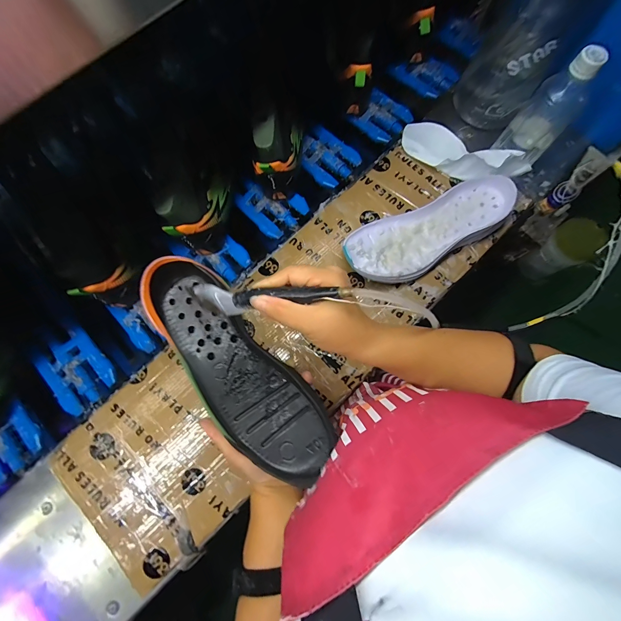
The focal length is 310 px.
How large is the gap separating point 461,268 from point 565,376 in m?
0.25

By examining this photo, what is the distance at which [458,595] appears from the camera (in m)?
0.16

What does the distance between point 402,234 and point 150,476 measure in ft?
1.63

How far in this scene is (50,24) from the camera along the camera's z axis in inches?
16.47

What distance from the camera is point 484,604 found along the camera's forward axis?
150mm

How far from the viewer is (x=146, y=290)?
1.063 feet

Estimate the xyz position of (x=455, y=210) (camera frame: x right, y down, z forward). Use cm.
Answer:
(22.6, -15.5, 48.6)

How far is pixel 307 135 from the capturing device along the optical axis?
0.60 metres

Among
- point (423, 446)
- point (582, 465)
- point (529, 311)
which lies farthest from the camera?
point (529, 311)

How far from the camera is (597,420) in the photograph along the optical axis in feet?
0.65

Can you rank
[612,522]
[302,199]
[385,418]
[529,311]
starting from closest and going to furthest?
1. [612,522]
2. [385,418]
3. [302,199]
4. [529,311]

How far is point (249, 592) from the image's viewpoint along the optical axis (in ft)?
1.00

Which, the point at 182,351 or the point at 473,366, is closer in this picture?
the point at 473,366

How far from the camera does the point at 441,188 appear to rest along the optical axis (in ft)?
1.74

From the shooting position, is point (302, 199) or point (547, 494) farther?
point (302, 199)

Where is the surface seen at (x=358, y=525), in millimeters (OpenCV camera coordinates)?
(32, 143, 207)

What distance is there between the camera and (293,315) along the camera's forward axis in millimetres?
259

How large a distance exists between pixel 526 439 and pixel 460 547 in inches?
2.96

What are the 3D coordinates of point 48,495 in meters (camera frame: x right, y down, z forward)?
(-0.357, 0.253, 0.425)

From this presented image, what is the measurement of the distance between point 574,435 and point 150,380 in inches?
18.64

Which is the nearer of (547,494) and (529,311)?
(547,494)

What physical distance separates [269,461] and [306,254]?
0.30 m

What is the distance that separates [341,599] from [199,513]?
30.1cm
